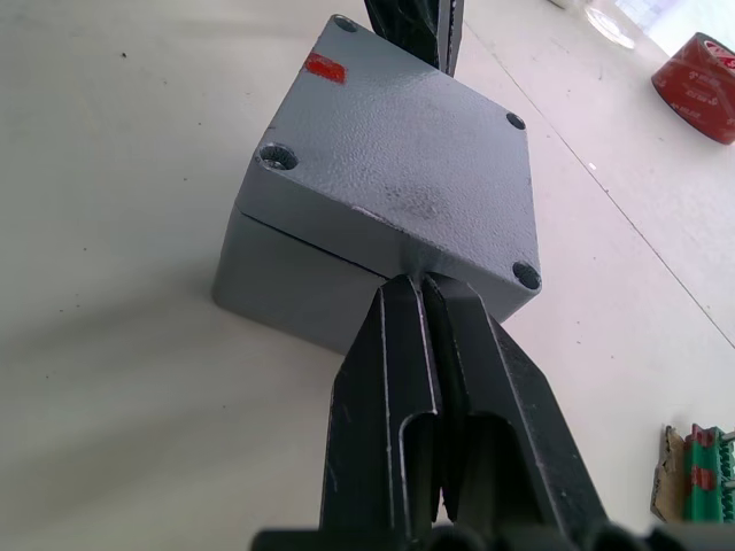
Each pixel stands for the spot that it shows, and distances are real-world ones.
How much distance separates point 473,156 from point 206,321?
0.087m

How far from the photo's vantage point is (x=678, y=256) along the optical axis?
28.1 cm

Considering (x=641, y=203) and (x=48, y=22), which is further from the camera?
(x=641, y=203)

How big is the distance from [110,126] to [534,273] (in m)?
0.144

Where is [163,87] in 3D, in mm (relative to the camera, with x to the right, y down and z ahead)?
(-80, -72, 172)

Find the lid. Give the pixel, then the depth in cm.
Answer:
(402, 155), 10.8 cm

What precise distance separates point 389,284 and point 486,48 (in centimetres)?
29.6

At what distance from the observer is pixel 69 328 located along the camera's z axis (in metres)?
0.110

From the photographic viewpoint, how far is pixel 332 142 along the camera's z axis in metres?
0.099

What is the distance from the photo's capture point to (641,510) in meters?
0.161

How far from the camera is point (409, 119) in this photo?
119 millimetres

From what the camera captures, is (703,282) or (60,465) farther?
(703,282)

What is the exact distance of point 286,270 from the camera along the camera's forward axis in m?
0.108

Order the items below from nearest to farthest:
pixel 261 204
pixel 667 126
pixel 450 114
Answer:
pixel 261 204 → pixel 450 114 → pixel 667 126

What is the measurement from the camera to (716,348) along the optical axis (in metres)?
0.243

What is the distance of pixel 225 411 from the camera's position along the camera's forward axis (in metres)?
0.115

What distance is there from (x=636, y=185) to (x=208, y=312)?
30.5cm

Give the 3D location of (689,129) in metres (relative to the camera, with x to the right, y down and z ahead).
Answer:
(0.315, -0.141, 0.438)
